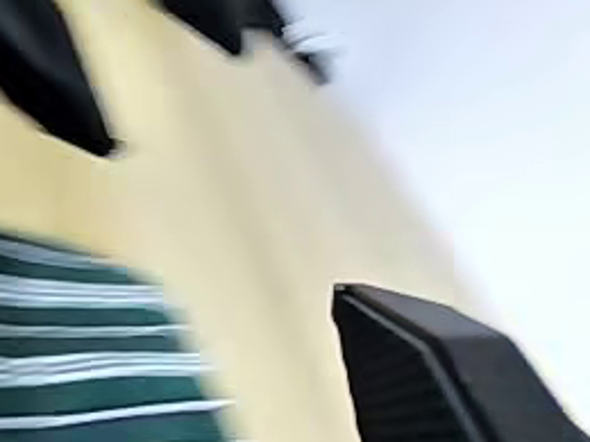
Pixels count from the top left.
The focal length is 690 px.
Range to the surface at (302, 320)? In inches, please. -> It's about 17.0 inches away.
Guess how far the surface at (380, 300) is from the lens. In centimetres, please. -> That's 9.2 centimetres.
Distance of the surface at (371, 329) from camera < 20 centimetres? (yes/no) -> Yes.
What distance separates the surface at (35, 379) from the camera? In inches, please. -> Around 8.5 inches.
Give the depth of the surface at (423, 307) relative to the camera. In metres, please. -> Estimated at 0.091 metres.
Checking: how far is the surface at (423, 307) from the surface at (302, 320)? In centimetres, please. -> That's roughly 34.6 centimetres.
